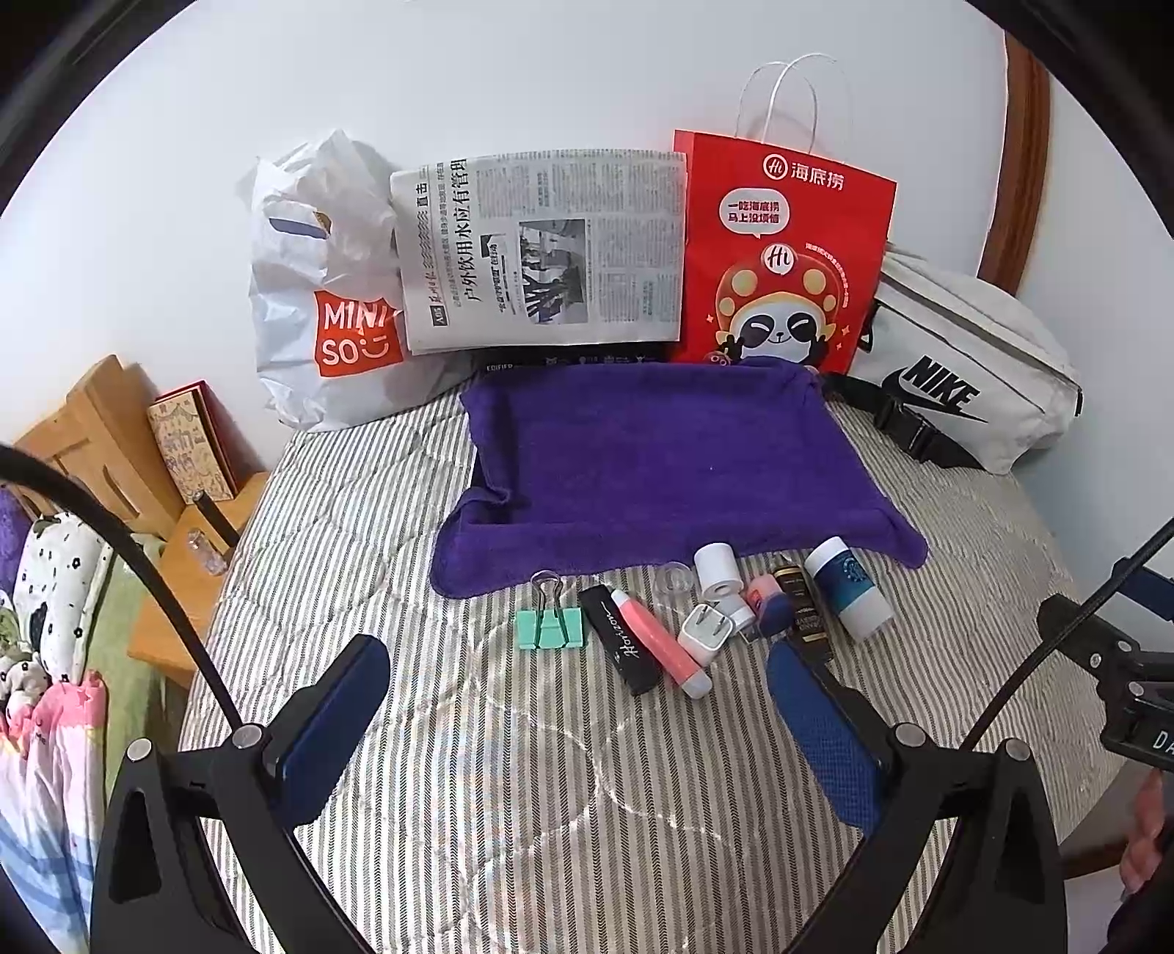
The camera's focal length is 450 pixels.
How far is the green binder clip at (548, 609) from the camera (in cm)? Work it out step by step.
Actual span: about 3.8 cm
Edges: (520, 610), (577, 608)
Span in the image = sqrt((577 - 520)^2 + (610 - 608)^2) = 57 px
Depth = focal length * actual span / span in the image = 450 * 3.8 / 57 = 30.0 cm
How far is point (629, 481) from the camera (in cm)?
37.3
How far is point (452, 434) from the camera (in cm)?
43.0
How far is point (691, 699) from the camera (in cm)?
25.5
